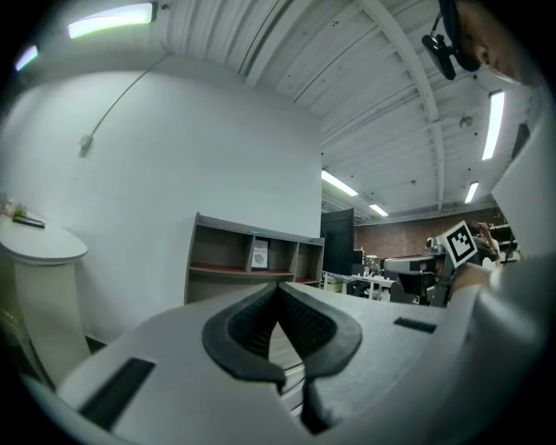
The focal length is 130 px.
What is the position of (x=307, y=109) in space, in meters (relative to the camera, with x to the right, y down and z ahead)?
(0.427, -1.432, 1.375)

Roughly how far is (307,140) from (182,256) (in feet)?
4.907

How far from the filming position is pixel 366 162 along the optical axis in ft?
6.876

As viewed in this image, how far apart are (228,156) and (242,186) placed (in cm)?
24.0

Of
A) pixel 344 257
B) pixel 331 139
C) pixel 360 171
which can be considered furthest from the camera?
pixel 360 171

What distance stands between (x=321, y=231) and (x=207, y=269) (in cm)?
133.0

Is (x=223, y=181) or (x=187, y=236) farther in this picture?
(x=223, y=181)

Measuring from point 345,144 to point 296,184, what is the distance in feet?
5.057

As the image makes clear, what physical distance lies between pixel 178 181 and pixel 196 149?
0.822ft

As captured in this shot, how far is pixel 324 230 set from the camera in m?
1.521

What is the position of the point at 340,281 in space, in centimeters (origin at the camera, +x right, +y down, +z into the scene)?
(166.5, 156.2, 297.4)

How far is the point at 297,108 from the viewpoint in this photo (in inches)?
50.31

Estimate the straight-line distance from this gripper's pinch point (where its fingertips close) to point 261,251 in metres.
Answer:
0.754

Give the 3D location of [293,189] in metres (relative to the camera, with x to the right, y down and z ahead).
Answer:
(0.150, -0.251, 1.057)

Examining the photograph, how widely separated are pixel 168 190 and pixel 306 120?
5.154ft

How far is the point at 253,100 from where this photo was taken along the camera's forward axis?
38.40 inches

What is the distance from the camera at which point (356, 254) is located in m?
2.539

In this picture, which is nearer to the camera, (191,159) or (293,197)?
(191,159)

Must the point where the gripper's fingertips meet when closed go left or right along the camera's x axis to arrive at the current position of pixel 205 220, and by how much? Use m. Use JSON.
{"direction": "left", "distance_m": 0.404}

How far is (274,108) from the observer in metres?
1.087

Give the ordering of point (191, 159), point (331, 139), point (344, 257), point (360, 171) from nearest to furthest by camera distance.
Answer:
1. point (191, 159)
2. point (344, 257)
3. point (331, 139)
4. point (360, 171)

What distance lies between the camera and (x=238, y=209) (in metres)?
0.822

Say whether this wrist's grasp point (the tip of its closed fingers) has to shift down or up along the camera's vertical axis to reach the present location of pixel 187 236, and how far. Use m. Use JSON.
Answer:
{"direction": "down", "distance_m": 0.041}

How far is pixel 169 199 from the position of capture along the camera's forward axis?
629 millimetres

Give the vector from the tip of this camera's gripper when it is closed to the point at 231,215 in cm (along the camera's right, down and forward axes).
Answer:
(-28.1, -8.6, 68.7)

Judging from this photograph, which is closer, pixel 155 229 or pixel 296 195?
pixel 155 229

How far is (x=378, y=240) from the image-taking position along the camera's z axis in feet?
13.515
